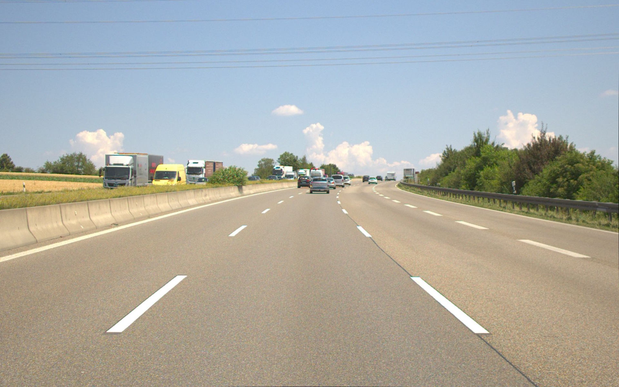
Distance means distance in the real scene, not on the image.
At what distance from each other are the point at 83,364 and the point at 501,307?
601 centimetres

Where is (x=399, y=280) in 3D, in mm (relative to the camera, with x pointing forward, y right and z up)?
(16731, 1398, -1362)

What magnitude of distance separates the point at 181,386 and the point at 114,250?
14.9 metres

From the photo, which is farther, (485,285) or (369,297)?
(485,285)

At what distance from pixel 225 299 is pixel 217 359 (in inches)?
185

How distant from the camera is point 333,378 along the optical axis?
27.9 ft

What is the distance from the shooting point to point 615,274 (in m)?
18.1

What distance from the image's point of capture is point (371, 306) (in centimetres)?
1323

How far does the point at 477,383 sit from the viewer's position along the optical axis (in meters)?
8.37

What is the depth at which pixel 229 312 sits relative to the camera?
12.5 m

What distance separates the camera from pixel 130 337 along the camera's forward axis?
10489mm

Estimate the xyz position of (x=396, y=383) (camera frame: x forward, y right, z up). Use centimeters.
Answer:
(832, 67, -145)

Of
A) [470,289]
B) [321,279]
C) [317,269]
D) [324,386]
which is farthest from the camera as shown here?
[317,269]

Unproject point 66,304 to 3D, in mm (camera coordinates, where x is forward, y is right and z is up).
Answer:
(13251, -2891, -1371)

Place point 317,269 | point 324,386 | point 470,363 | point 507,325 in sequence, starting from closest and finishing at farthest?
point 324,386 < point 470,363 < point 507,325 < point 317,269

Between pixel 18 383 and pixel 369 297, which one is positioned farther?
pixel 369 297

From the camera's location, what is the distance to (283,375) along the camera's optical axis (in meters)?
8.68

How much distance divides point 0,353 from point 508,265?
12130mm

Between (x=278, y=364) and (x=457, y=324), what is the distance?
3.13 metres

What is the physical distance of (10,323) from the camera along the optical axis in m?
11.4

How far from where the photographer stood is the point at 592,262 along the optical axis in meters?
20.8

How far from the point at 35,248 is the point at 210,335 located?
43.5ft

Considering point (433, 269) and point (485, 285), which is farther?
point (433, 269)
